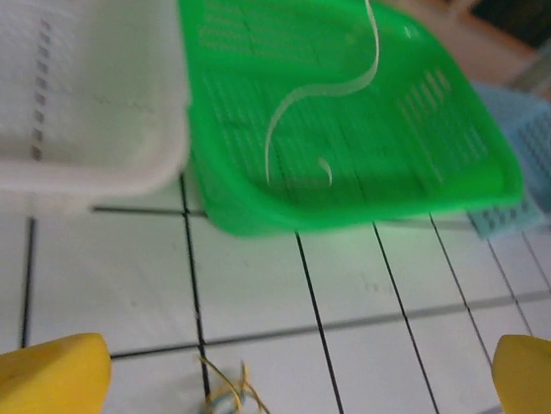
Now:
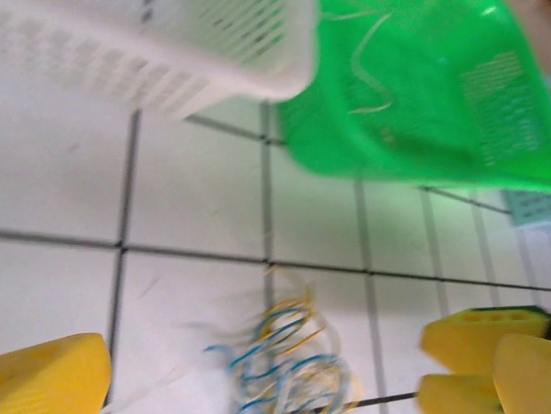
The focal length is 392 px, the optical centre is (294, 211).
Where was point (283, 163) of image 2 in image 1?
[208, 233]
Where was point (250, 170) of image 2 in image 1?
[170, 249]
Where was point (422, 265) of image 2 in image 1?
[382, 305]
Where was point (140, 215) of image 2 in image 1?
[44, 328]
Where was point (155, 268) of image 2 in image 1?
hidden
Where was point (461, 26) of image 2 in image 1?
[384, 53]
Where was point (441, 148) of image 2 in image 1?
[387, 177]
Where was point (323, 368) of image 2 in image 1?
out of view
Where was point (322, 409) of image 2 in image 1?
out of view
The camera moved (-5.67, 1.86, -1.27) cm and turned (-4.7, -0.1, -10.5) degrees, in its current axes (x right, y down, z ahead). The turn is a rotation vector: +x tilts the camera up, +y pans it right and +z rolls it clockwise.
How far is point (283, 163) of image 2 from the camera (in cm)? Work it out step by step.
Match in image 1: (208, 233)
Lens distortion: small
Corrected for the turn = (208, 233) rotated by (4.7, 0.1, 10.5) degrees = (209, 185)
Disparity in x = 209 − 283 = -74 px
Pixels from centre = 209 − 294 = -85 px
Depth = (focal length × move right − pixels from centre × move ahead) / disparity = (392 × (-5.67) − (-85) × (-1.27)) / (-74) = (-2222.64 − 107.95) / (-74) = -2330.59 / (-74) = 31.5 cm
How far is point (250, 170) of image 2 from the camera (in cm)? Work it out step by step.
Match in image 1: (170, 249)
Lens distortion: small
Corrected for the turn = (170, 249) rotated by (4.7, 0.1, 10.5) degrees = (169, 194)
Disparity in x = 169 − 250 = -81 px
Pixels from centre = 169 − 294 = -125 px
Depth = (focal length × move right − pixels from centre × move ahead) / disparity = (392 × (-5.67) − (-125) × (-1.27)) / (-81) = (-2222.64 − 158.75) / (-81) = -2381.39 / (-81) = 29.4 cm
